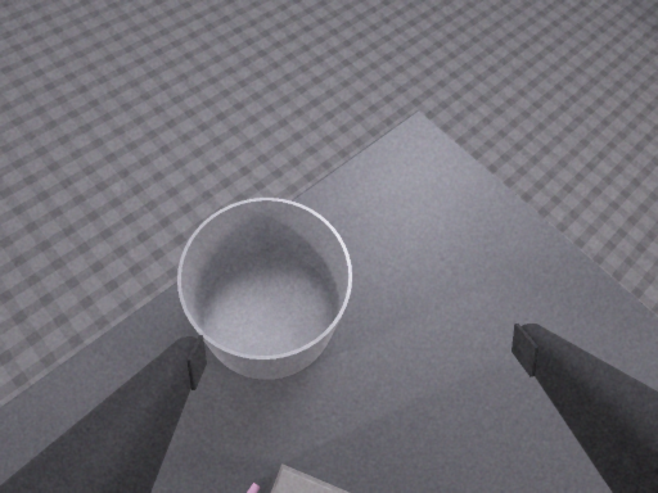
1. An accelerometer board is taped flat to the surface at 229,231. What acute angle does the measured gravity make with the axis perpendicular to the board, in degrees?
90°
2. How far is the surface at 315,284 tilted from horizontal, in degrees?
1°
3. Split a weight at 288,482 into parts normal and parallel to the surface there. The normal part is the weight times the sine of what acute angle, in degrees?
89°
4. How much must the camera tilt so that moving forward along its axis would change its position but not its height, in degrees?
65°
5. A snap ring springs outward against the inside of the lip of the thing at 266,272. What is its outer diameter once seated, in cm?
7.1 cm
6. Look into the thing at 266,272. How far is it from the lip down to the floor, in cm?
5.6 cm
